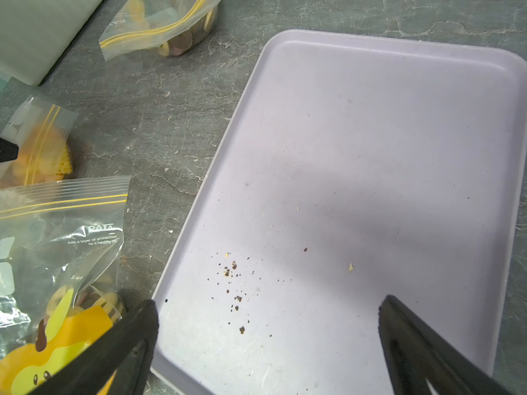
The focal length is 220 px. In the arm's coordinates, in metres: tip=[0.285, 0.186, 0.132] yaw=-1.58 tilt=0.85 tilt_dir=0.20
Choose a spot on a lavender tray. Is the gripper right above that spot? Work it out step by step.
Lavender tray: pixel (399, 137)
Where the gripper would land: (295, 297)
Gap right in the image ≈ 0.110 m
Gap up in the image ≈ 0.140 m
Image right, in the arm's axes = (cos(yaw), sin(yaw)) = (cos(-1.58), sin(-1.58)) = (-0.009, -1.000)
Image up, in the arm's axes = (-sin(yaw), cos(yaw)) = (1.000, -0.009)
Move = gap right × image right + gap up × image up = 0.110 × (-0.009, -1.000) + 0.140 × (1.000, -0.009) = (0.139, -0.111) m
New position = tip + move = (0.285, 0.186) + (0.139, -0.111) = (0.424, 0.075) m
Length of the move = √(0.139² + (-0.111)²) = 0.178 m
Lined up (within 0.02 m)? 0.178 ≥ 0.02, so no
